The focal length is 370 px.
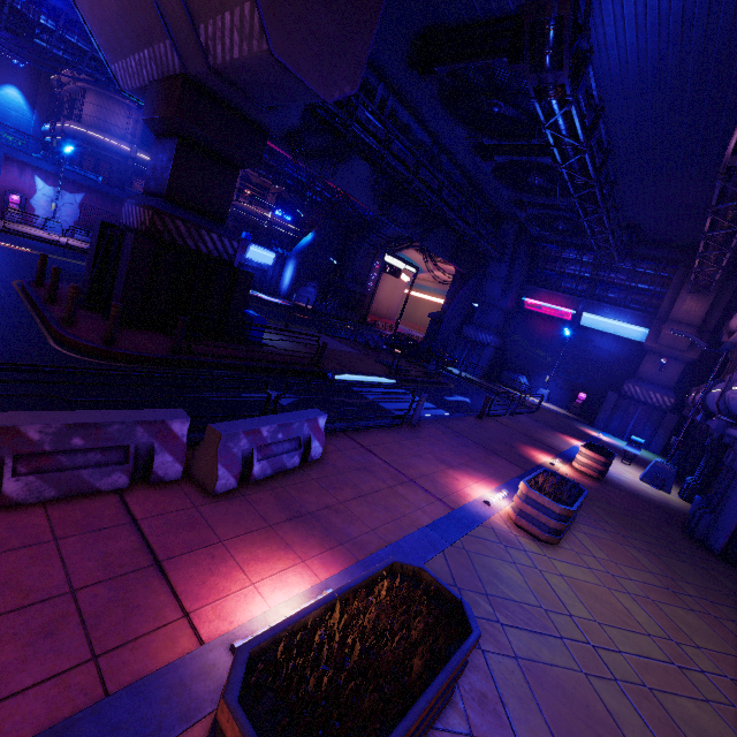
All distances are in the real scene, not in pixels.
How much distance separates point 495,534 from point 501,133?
1666 centimetres

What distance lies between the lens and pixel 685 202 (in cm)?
1802

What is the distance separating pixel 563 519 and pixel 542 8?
37.2 feet

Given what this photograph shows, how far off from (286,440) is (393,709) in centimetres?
431

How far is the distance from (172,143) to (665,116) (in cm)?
1690

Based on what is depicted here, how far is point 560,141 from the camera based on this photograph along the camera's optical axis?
40.1 feet

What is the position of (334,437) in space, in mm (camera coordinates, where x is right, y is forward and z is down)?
(-784, 8508, 1582)

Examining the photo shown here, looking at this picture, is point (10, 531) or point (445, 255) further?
point (445, 255)

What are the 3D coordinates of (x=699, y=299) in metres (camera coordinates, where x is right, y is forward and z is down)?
(20.05, 22.31, -4.15)

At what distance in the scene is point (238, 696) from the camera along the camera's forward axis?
7.39 ft

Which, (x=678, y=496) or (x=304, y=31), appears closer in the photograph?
(x=304, y=31)

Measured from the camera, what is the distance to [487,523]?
7.01 metres

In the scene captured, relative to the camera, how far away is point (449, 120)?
15.9 meters

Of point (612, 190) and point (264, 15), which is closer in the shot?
point (264, 15)

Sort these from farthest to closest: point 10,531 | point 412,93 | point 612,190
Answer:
point 412,93
point 612,190
point 10,531

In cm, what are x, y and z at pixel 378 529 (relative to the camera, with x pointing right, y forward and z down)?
(15, 564, 246)

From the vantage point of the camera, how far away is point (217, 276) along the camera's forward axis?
42.0 feet

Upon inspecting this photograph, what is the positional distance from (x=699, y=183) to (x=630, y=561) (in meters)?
17.5

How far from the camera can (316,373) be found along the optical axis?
14.2 m

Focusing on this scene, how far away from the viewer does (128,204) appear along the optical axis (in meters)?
12.4

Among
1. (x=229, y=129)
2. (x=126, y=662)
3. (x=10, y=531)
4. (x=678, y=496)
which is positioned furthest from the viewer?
(x=678, y=496)

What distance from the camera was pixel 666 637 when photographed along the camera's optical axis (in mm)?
5488

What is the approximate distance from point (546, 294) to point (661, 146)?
55.0ft
